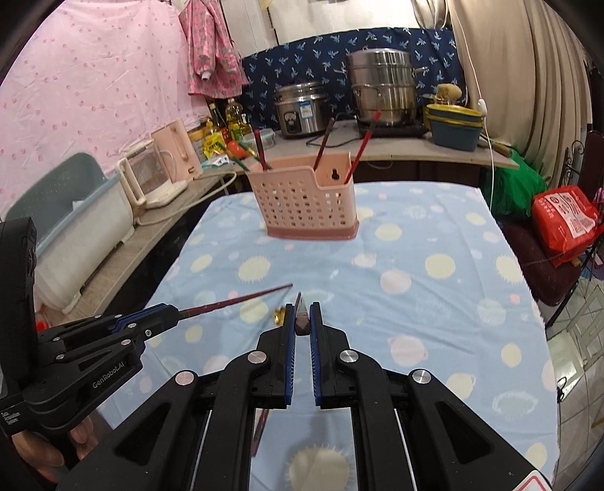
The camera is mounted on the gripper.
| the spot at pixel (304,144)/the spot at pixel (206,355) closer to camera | The spot at pixel (206,355). |
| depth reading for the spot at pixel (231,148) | 88.8 centimetres. |
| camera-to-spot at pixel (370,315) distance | 29.2 centimetres. |
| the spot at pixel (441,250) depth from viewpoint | 34.4 centimetres. |
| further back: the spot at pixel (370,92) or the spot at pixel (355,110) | The spot at pixel (355,110). |
